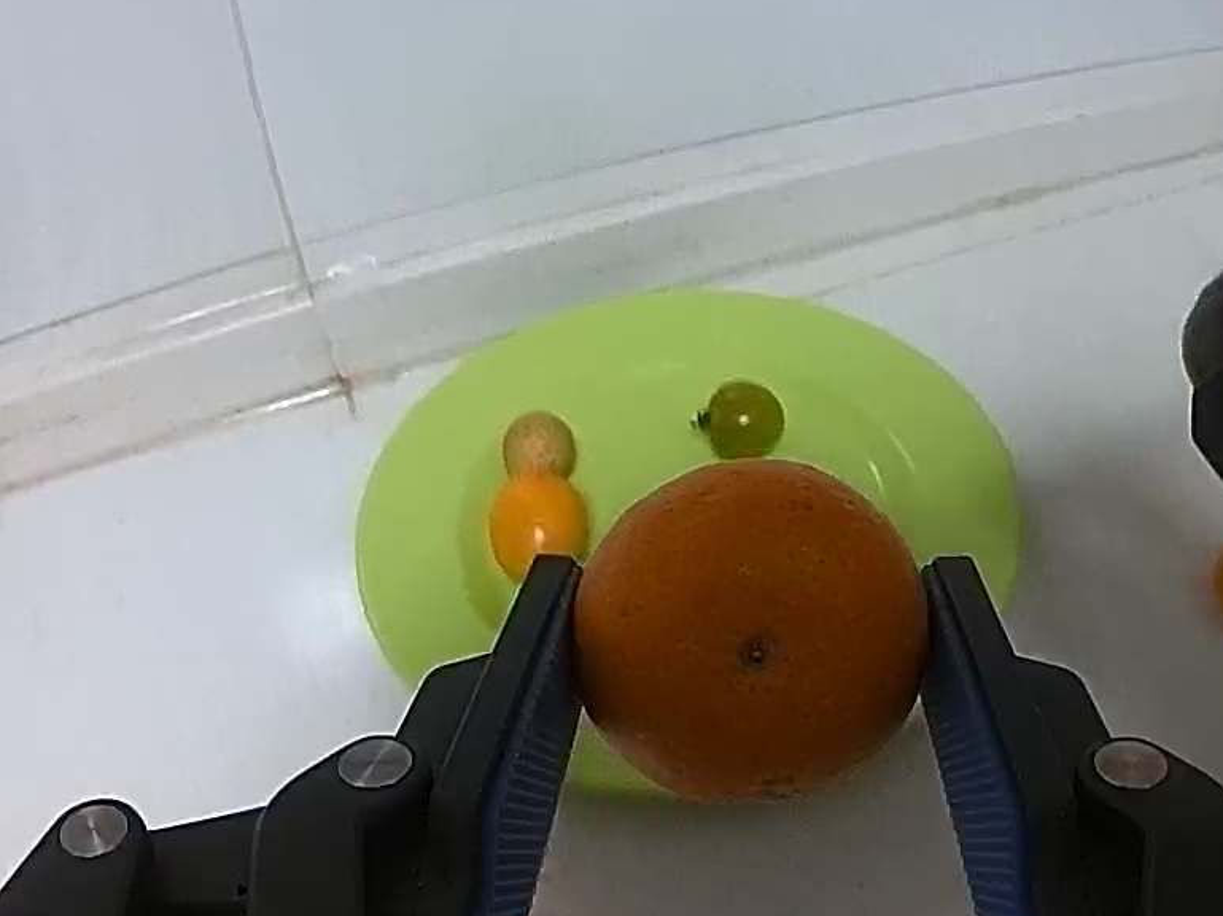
Query: Which would the camera see as farther away: the green plate or the large orange near [748, 613]?
Result: the green plate
Query: Please work out how wide the large orange near [748, 613] is. No need to be exact.
Result: 4 centimeters
